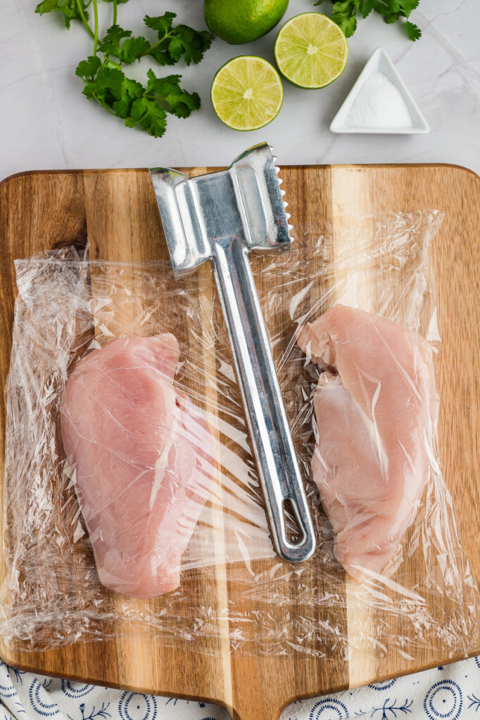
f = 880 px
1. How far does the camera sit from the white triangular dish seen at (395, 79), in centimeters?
57.1
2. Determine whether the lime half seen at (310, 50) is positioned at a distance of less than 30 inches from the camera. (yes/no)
Yes.
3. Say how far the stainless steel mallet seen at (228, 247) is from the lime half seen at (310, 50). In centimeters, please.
14.6
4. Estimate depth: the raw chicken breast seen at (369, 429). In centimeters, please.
50.7
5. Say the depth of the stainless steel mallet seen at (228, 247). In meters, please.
0.517
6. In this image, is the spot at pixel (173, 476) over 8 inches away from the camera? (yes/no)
Yes.
